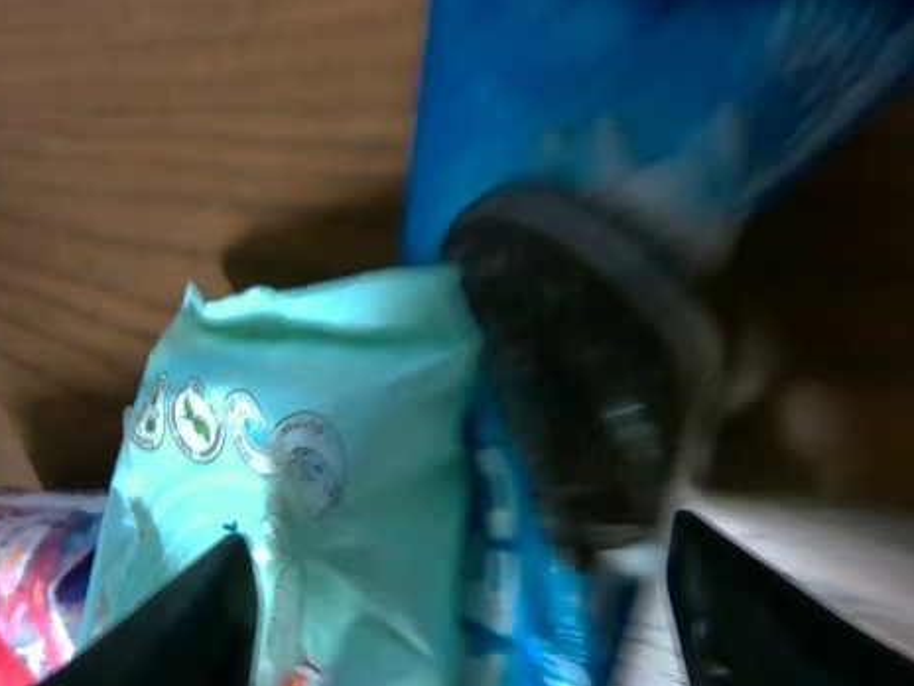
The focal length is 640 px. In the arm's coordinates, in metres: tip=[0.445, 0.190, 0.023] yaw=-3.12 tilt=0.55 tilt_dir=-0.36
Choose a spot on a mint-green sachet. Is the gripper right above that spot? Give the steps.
Mint-green sachet: at (294, 448)
Where the gripper would land: (441, 579)
Gap right in the picture ≈ -0.018 m
Gap up in the picture ≈ 0.020 m
Picture right, in the arm's axes = (cos(yaw), sin(yaw)) = (cos(-3.12), sin(-3.12)) = (-1.000, -0.022)
Picture up, in the arm's axes = (-sin(yaw), cos(yaw)) = (0.022, -1.000)
Move = gap right × picture right + gap up × picture up = -0.018 × (-1.000, -0.022) + 0.020 × (0.022, -1.000) = (0.018, -0.020) m
Target = tip + move = (0.445, 0.190) + (0.018, -0.020) = (0.463, 0.170) m
Distance to move = √(0.018² + (-0.020)²) = 0.027 m
Lined up (within 0.02 m)? 0.027 ≥ 0.02, so no
